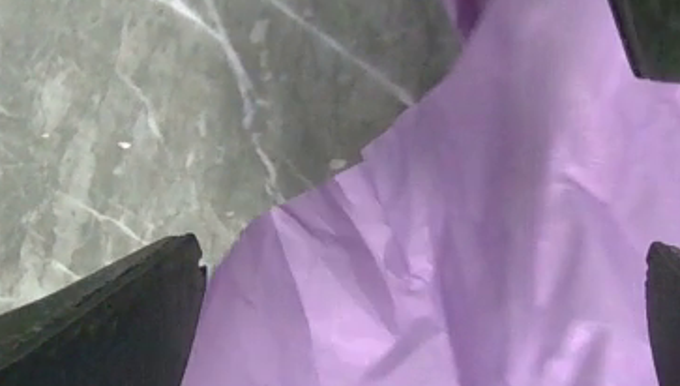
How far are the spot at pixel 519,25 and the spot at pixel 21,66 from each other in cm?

I get 18.4 centimeters.

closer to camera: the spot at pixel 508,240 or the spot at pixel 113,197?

The spot at pixel 508,240 is the nearer one.

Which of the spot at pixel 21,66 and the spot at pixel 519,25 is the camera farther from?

The spot at pixel 21,66, I'd say.

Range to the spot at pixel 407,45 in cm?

Estimated at 29.0 centimeters.

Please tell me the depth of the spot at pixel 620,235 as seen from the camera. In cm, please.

It's about 21.2 centimeters away.

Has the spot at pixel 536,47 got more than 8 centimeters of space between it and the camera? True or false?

true

